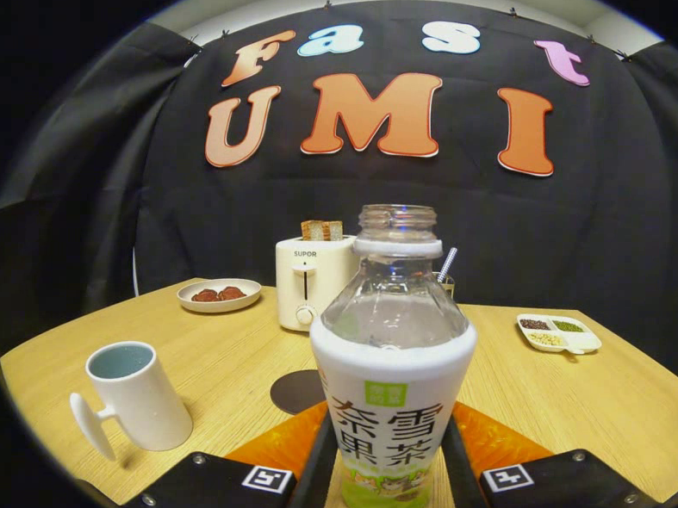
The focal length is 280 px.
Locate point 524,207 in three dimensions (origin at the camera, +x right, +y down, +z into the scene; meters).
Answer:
(0.399, -0.134, 0.521)

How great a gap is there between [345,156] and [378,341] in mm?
600

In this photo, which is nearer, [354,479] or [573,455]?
[573,455]

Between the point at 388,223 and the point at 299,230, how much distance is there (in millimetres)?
585

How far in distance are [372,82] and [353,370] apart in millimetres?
719

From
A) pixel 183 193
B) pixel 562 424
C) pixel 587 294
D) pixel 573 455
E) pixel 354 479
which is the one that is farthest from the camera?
pixel 183 193

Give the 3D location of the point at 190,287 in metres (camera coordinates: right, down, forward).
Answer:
(-0.315, 0.068, 0.534)

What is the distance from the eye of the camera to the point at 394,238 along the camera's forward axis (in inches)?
3.55

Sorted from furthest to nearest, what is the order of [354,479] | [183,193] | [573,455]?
[183,193], [354,479], [573,455]

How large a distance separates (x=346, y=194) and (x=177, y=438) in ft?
1.923

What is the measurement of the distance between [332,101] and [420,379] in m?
0.703

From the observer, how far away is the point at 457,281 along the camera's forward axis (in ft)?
1.940

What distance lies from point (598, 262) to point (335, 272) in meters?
0.642

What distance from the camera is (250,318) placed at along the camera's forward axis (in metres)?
0.422

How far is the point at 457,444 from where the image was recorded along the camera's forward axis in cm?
7.7

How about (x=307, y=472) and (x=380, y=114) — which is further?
(x=380, y=114)

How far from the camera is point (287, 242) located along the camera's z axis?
39.0cm

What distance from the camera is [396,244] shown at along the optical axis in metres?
0.089

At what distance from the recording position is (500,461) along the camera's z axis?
0.059 meters

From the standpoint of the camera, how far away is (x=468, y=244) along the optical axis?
57.1 cm

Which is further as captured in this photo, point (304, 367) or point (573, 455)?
point (304, 367)

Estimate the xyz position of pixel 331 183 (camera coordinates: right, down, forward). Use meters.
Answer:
(-0.022, -0.183, 0.626)

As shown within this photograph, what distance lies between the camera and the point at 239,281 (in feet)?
1.937
